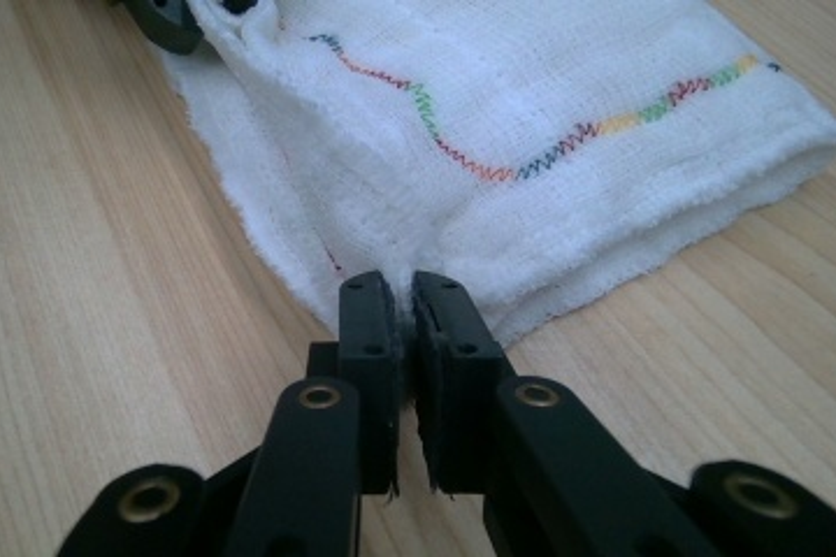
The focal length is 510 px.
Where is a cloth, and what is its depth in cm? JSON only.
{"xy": [509, 145], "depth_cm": 12.4}
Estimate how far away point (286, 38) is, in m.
0.13
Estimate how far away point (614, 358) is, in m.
0.12
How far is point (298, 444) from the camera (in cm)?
5.8
